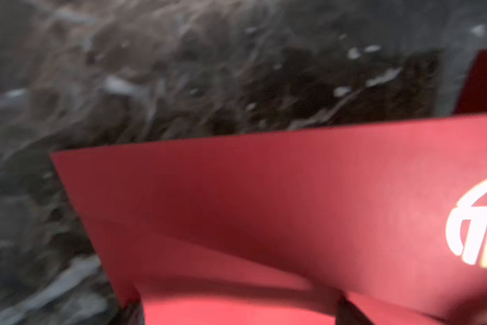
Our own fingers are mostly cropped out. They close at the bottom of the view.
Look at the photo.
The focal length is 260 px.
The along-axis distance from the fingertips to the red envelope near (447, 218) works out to 0.005 metres.
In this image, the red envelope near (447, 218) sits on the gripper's right.
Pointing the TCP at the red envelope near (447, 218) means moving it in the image up.
